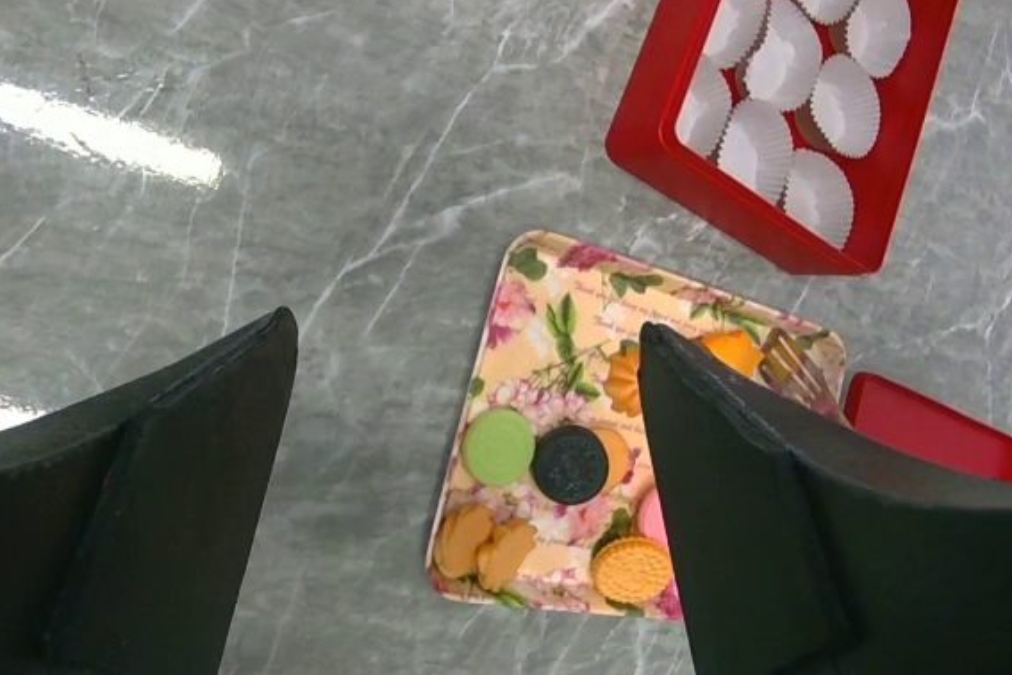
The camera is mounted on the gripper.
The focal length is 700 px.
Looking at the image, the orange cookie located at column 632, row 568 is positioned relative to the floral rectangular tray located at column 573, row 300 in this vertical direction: down.
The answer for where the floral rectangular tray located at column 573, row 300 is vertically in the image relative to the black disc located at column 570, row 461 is up.
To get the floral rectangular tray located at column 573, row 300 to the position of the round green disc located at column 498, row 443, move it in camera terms 5 cm left, 8 cm down and 3 cm back.
